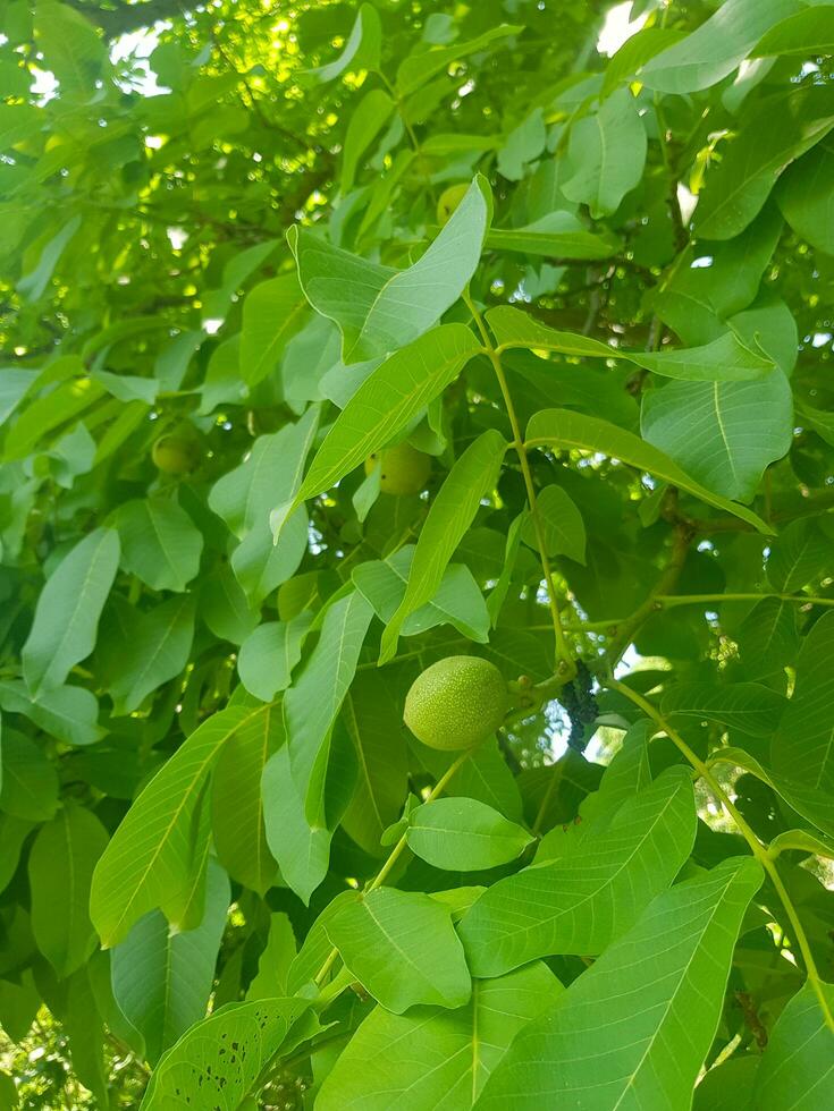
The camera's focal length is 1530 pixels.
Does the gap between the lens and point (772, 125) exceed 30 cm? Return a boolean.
True
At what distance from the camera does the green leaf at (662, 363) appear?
Approx. 56.6 cm.
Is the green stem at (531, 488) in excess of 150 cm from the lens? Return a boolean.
False
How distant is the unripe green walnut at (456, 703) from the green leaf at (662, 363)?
Approx. 16.5 cm.
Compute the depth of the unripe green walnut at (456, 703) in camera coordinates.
Approx. 63.2 cm.
